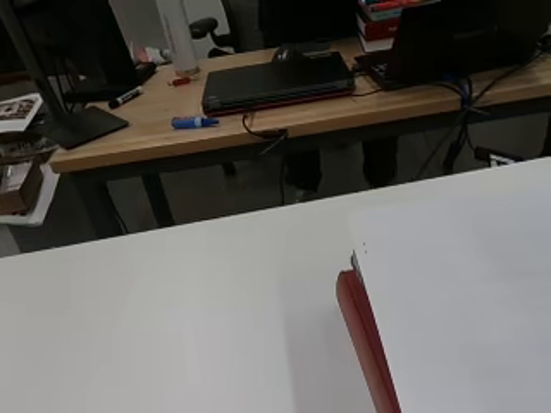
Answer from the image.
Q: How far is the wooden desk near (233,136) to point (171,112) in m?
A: 0.225 m.
